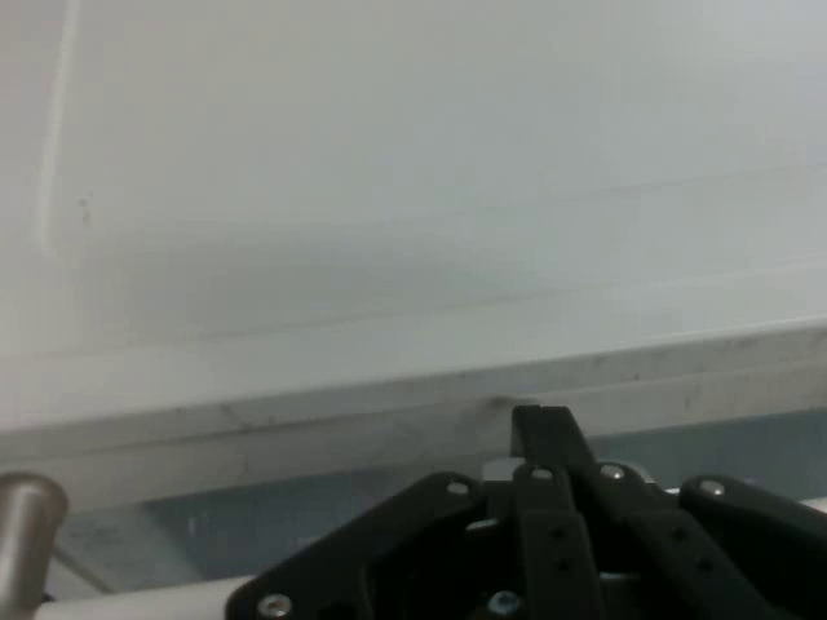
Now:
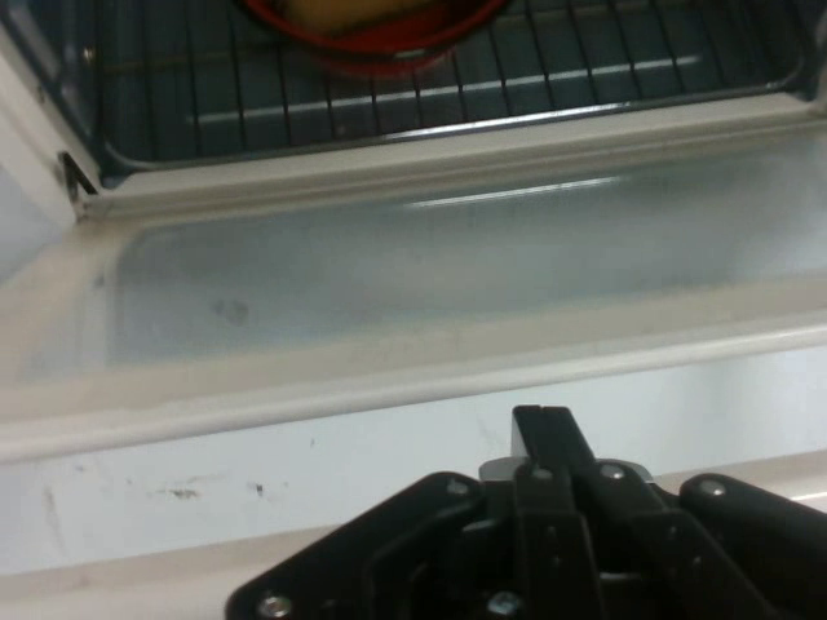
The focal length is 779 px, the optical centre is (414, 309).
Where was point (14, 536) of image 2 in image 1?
out of view
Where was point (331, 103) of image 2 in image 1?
hidden
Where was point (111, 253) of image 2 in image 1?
out of view
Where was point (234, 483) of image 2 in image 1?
out of view
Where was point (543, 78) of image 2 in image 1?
hidden
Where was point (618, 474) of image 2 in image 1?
on the gripper
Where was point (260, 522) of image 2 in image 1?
out of view
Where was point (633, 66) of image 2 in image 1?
hidden
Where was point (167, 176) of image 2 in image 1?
out of view
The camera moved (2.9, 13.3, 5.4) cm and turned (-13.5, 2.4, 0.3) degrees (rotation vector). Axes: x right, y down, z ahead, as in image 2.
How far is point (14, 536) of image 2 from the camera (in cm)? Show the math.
Match in image 1: out of view, so can't triangulate
Depth by eye ≈ 36.9 cm
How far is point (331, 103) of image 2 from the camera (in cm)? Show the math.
Match in image 1: hidden, so can't triangulate
Depth by eye ≈ 43.0 cm
